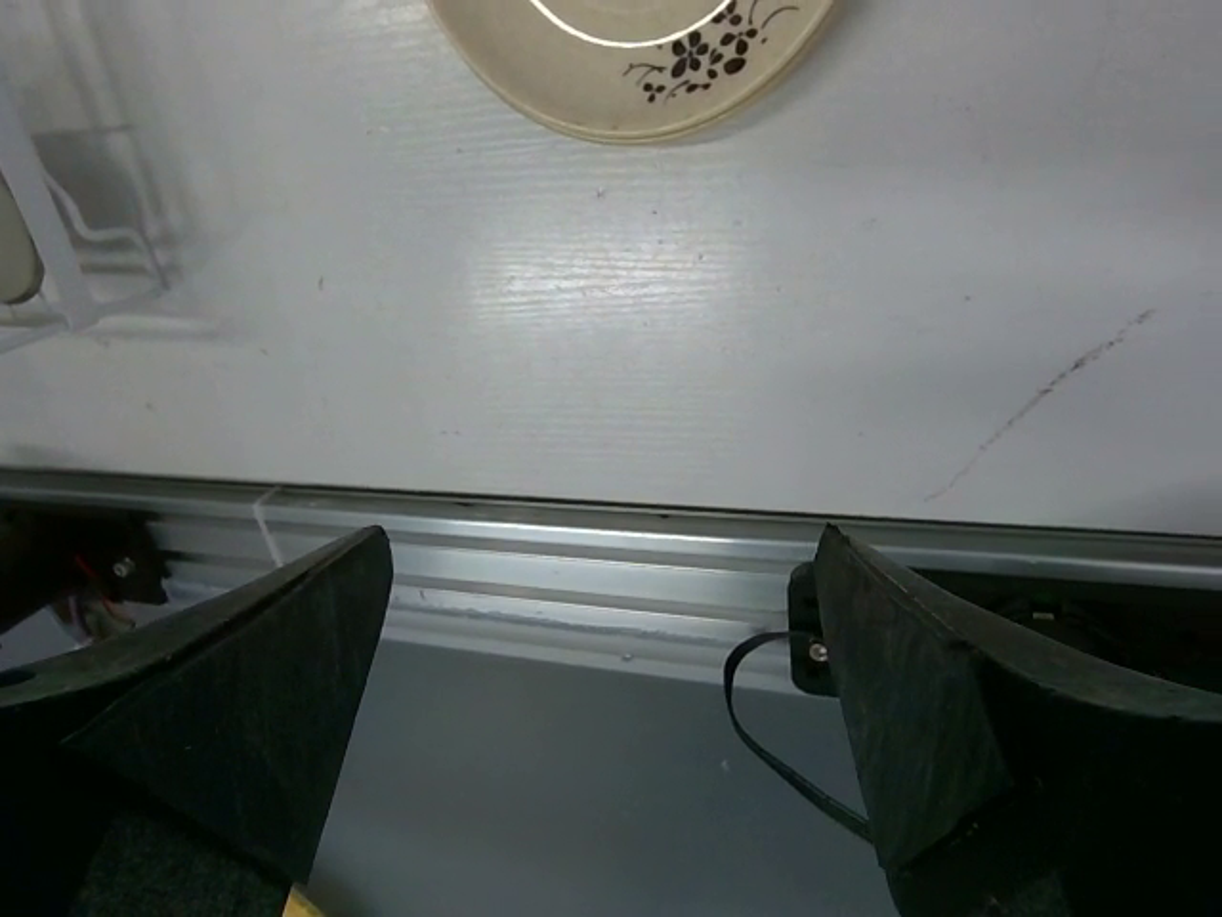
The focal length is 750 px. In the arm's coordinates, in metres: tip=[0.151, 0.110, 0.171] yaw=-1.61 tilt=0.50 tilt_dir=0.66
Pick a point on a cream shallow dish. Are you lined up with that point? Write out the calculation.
Cream shallow dish: at (613, 71)
Going straight down, the gripper lands at: (759, 304)
Error right in the picture ≈ -0.055 m
Error up in the picture ≈ 0.080 m
Picture right, in the arm's axes = (cos(yaw), sin(yaw)) = (cos(-1.61), sin(-1.61)) = (-0.039, -0.999)
Picture up, in the arm's axes = (-sin(yaw), cos(yaw)) = (0.999, -0.039)
Move = error right · picture right + error up · picture up = -0.055 · (-0.039, -0.999) + 0.080 · (0.999, -0.039) = (0.082, 0.052) m
New position = tip + move = (0.151, 0.110) + (0.082, 0.052) = (0.233, 0.162) m
Distance to move = √(0.082² + 0.052²) = 0.097 m
Lined up (within 0.02 m)? 0.097 ≥ 0.02, so no
